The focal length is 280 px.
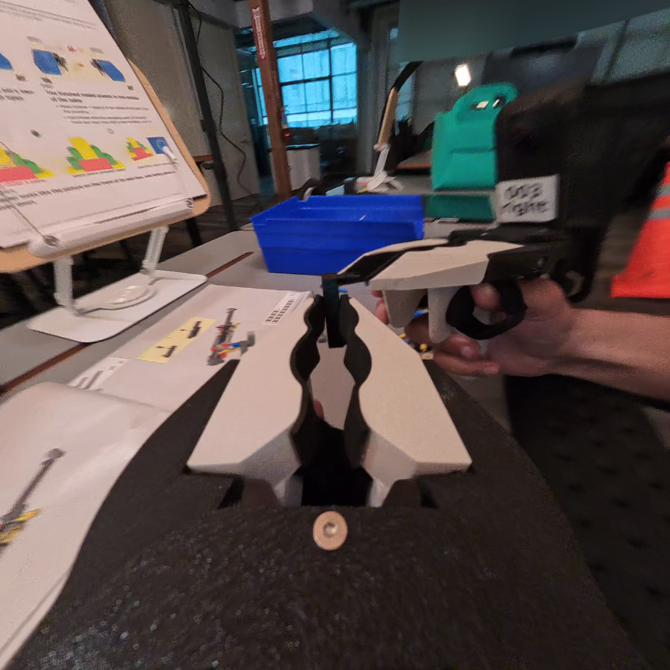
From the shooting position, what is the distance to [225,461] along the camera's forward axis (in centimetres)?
6.4

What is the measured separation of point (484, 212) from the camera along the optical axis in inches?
32.81

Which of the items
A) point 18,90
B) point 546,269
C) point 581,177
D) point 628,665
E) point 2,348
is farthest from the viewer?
point 581,177

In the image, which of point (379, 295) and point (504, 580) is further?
point (379, 295)

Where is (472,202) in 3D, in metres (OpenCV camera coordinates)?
(0.466, -0.448, 0.951)

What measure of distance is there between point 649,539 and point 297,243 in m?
0.494

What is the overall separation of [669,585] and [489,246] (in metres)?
0.194

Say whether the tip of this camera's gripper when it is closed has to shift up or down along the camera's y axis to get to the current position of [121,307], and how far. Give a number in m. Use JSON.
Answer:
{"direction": "up", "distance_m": 0.029}

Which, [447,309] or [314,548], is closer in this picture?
[314,548]

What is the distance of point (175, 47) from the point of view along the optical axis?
3.785m

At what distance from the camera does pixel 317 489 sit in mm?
200

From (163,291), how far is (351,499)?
47.6cm

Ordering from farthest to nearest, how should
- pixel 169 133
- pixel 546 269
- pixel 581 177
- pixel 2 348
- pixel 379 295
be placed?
1. pixel 581 177
2. pixel 169 133
3. pixel 2 348
4. pixel 379 295
5. pixel 546 269

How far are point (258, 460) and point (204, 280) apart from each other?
53.2 cm

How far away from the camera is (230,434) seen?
0.071 m

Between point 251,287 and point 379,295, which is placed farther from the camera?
point 251,287

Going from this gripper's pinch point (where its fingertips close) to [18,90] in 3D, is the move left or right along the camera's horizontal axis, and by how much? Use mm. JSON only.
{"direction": "left", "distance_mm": 348}

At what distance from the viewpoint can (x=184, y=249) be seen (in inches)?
117.37

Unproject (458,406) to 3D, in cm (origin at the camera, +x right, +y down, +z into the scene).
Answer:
(3.5, 2.0, 7.9)

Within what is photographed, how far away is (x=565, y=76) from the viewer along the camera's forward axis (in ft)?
14.054

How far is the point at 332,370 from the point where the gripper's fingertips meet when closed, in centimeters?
16.8

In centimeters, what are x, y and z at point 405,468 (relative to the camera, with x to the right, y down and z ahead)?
(1.6, 3.1, 6.5)

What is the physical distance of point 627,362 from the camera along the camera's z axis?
0.214m

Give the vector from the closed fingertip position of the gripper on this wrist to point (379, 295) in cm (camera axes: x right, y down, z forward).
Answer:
(3.4, -1.5, 5.8)

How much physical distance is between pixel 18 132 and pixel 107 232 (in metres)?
0.119

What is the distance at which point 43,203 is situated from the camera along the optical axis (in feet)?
1.020

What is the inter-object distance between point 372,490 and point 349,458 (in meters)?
0.026
